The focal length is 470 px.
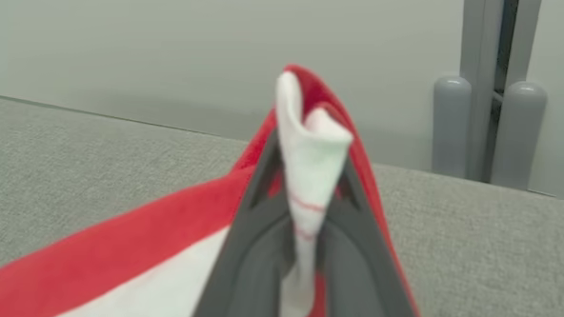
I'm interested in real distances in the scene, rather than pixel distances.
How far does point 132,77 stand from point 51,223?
1.562ft

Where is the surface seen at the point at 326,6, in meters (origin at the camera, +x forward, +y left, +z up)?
(0.481, -0.046, 0.163)

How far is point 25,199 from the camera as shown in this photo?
0.308 m

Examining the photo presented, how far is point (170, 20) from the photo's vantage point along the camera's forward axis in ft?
1.963

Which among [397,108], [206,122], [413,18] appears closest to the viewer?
[413,18]

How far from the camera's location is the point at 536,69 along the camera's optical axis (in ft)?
1.418

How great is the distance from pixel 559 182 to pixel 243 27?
0.409m

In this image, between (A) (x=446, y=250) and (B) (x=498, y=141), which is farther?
(B) (x=498, y=141)

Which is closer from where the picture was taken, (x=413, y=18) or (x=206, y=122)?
(x=413, y=18)

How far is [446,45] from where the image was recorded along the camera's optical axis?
0.453m

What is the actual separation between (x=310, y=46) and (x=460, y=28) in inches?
6.68

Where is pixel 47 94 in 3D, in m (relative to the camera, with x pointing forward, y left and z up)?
(0.880, 0.436, 0.120)

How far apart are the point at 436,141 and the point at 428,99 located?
5.3 centimetres

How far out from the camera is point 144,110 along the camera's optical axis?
2.529 ft

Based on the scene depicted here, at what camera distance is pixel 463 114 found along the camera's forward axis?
49.9 cm

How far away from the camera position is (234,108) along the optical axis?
2.195ft

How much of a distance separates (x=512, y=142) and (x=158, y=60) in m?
0.476

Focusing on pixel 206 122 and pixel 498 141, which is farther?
pixel 206 122

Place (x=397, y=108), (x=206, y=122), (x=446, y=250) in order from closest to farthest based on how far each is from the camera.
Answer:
(x=446, y=250), (x=397, y=108), (x=206, y=122)

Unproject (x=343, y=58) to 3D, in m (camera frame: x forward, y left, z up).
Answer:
(0.519, -0.069, 0.114)

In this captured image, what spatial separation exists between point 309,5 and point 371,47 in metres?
0.081

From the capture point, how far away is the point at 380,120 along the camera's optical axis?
561 millimetres

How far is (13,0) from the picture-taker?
72.1 centimetres
